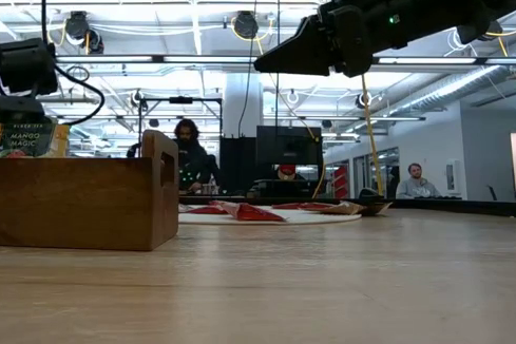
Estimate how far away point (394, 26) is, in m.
0.319
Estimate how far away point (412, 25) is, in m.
0.317
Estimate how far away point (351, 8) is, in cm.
26.3
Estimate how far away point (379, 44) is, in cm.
33.3
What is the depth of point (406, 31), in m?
0.321
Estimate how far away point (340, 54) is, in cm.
27.3
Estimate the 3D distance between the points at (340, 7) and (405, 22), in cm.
9.5
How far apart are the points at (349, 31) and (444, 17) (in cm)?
11.7
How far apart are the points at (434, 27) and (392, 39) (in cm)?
3.8
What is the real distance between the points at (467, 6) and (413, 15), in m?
0.045
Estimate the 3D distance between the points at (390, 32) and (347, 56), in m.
0.087
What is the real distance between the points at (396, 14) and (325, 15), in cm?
9.5
